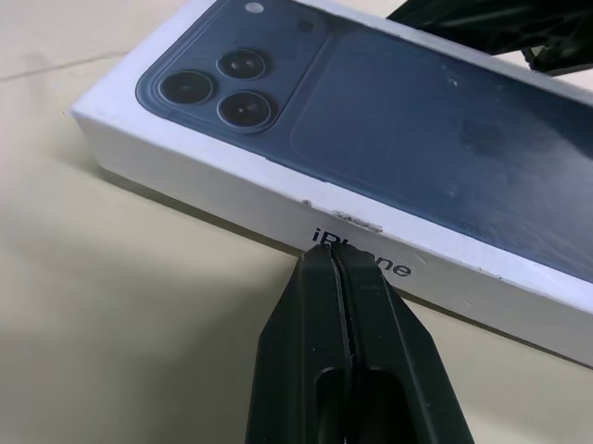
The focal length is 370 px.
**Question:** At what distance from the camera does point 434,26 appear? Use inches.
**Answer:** 5.2 in

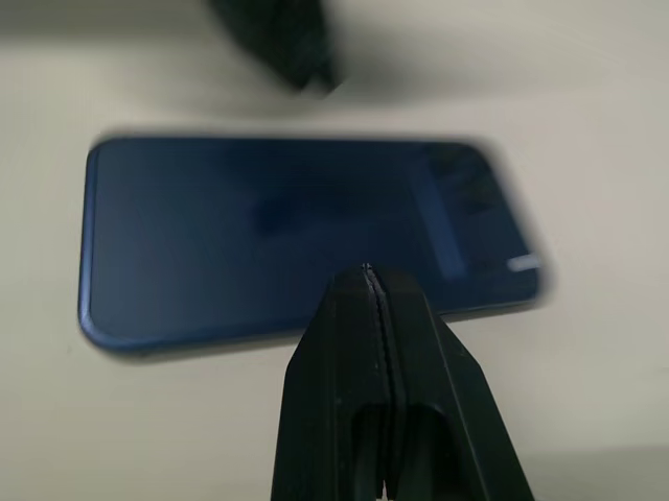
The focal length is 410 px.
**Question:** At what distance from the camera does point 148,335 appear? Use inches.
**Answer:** 4.3 in

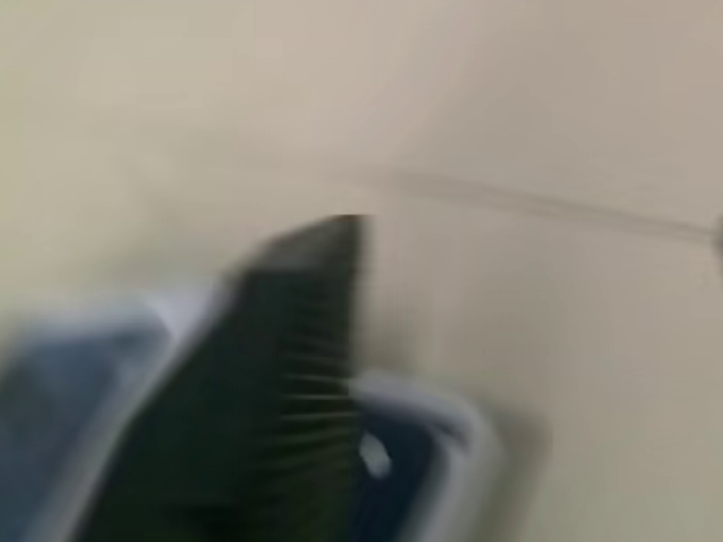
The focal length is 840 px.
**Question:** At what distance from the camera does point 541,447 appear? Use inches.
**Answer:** 8.0 in

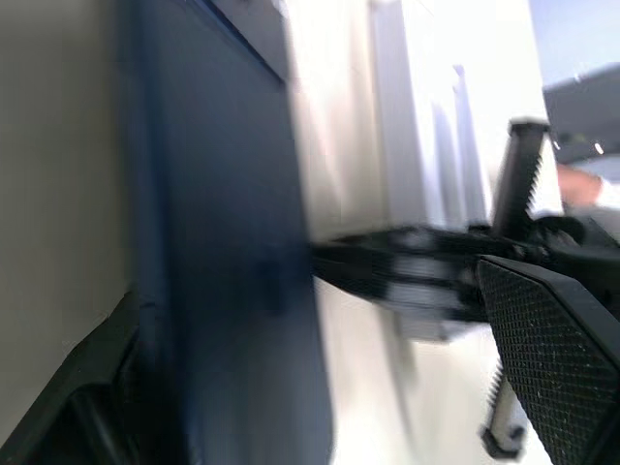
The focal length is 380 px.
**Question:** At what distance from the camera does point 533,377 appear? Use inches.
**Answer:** 2.9 in

